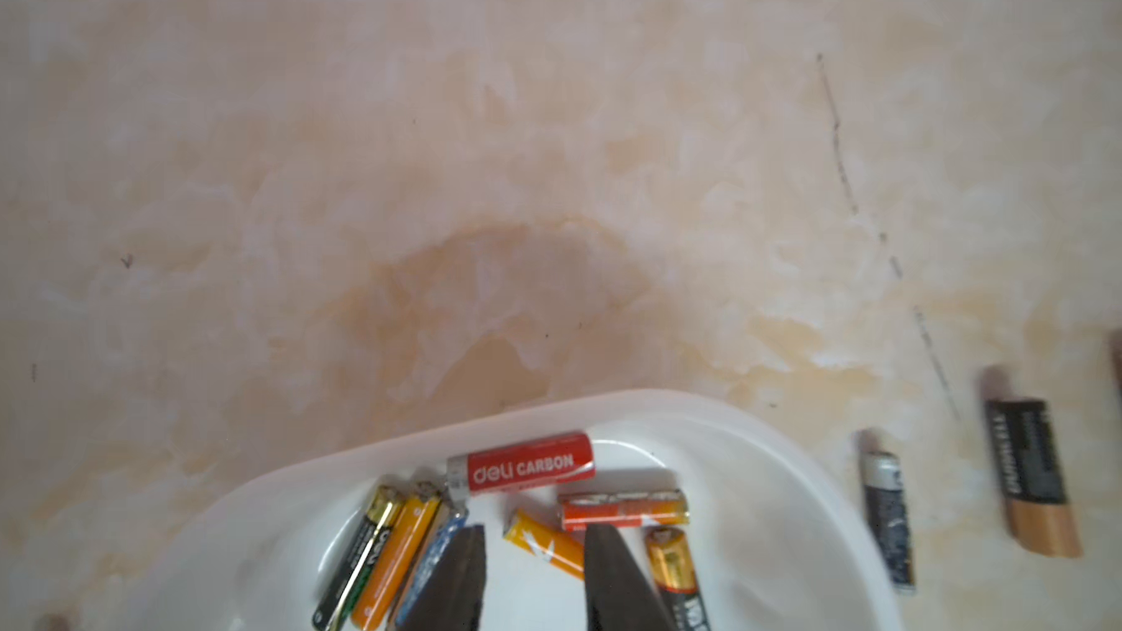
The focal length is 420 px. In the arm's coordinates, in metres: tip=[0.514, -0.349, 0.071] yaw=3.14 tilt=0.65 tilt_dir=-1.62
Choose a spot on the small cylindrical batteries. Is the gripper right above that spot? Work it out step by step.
Small cylindrical batteries: at (523, 465)
Spot straight below the gripper: (526, 492)
Offset right in the picture ≈ -0.001 m
Offset up in the picture ≈ 0.010 m
Picture right, in the arm's axes = (cos(yaw), sin(yaw)) = (cos(3.14), sin(3.14)) = (-1.000, 0.002)
Picture up, in the arm's axes = (-sin(yaw), cos(yaw)) = (-0.002, -1.000)
Move = offset right × picture right + offset up × picture up = -0.001 × (-1.000, 0.002) + 0.010 × (-0.002, -1.000) = (0.001, -0.010) m
Target = tip + move = (0.514, -0.349) + (0.001, -0.010) = (0.515, -0.359) m
Length of the move = √(0.001² + (-0.010)²) = 0.010 m
Lined up (within 0.02 m)? 0.010 < 0.02, so yes
